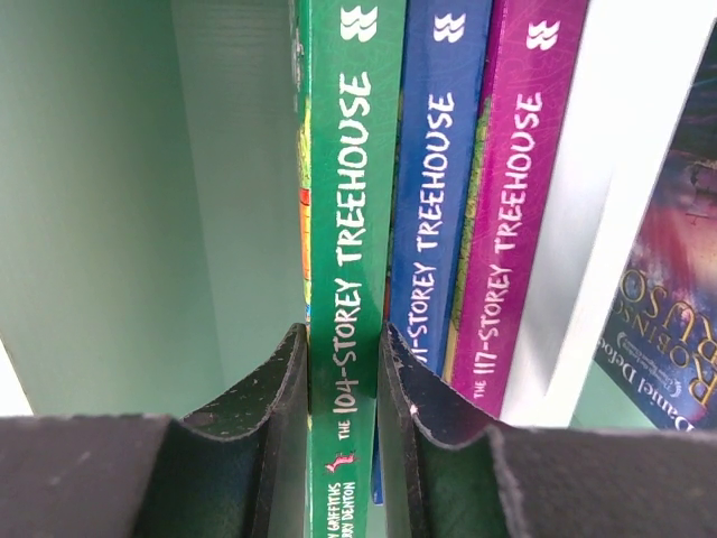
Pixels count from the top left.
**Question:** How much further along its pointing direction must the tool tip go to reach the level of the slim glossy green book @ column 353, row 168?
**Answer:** 9 mm

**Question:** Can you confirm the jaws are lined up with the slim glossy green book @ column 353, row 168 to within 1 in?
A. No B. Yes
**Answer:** A. No

